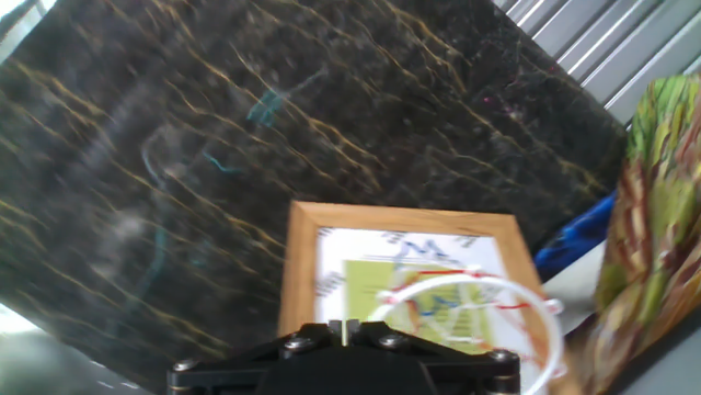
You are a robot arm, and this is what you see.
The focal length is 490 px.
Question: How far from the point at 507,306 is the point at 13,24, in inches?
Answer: ~22.5 inches.

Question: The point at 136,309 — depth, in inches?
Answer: ~23.3 inches.

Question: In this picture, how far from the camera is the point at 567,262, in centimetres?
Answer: ~60.4 centimetres.

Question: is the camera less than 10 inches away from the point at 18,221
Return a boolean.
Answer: False

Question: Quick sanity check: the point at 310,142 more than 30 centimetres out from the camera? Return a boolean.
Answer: True

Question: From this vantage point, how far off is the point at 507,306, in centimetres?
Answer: ~47.8 centimetres.

